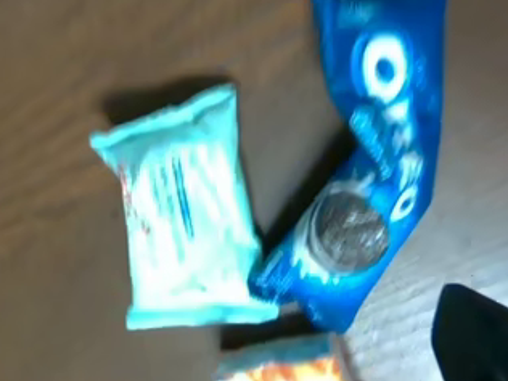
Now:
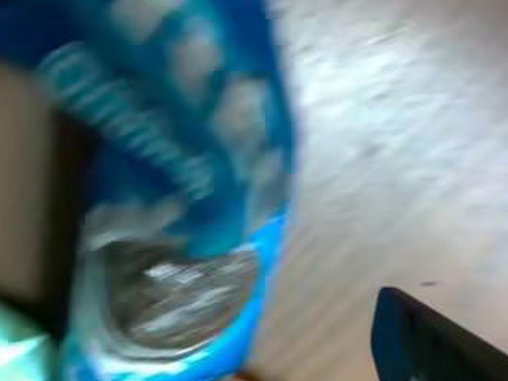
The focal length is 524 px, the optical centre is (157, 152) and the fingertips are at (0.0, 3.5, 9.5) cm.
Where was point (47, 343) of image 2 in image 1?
[260, 250]
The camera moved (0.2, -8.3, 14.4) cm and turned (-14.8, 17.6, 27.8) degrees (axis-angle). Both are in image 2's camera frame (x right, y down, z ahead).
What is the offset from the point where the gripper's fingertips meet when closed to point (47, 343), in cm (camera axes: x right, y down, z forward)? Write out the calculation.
Match in image 1: (260, 250)
Lens distortion: small
With the camera's turn undone = (260, 250) rotated by (14.8, -17.6, -27.8) degrees = (103, 98)
Parallax in y = 98 - 343 = -245 px
Pixels from centre = 98 - 152 = -54 px
Depth = (focal length * move down - pixels from centre * move ahead) / parallax = (524 * (-8.3) - (-54) * 14.4) / (-245) = (-4349.2 - (-777.6)) / (-245) = -3571.6 / (-245) = 14.6 cm
Right of the camera = (x - centre x) * depth / focal length = (47 - 157) * 14.6 / 524 = -3.1 cm
Down from the camera = (y - centre y) * depth / focal length = (343 - 152) * 14.6 / 524 = 5.3 cm
Offset = (right, down, depth) - fingertips = (-3.1, 5.3, 14.6) - (0.0, 3.5, 9.5) = (-3.1, 1.8, 5.1) cm
If I closed now, would that point be between the fingertips? no
